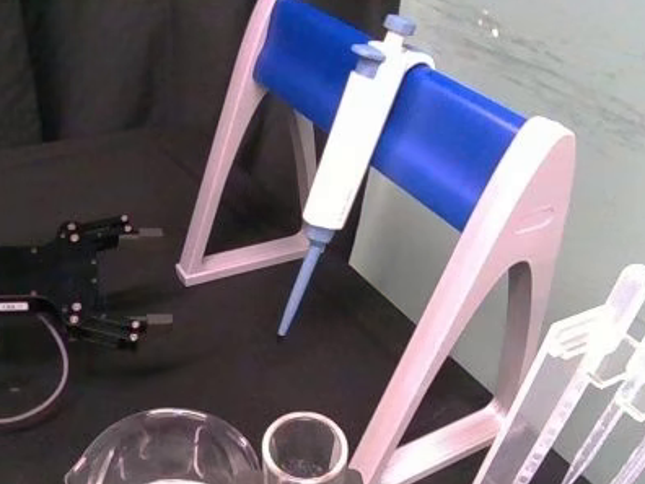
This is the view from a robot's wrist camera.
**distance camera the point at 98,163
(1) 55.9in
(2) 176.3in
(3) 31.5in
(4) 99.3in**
(3) 31.5in

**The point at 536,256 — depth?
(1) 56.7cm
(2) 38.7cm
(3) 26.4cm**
(2) 38.7cm

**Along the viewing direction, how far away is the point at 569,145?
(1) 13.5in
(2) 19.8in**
(1) 13.5in

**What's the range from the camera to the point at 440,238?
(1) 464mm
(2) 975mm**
(2) 975mm

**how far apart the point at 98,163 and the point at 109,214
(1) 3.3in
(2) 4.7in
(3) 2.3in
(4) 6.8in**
(2) 4.7in

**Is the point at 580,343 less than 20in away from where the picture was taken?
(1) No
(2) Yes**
(2) Yes

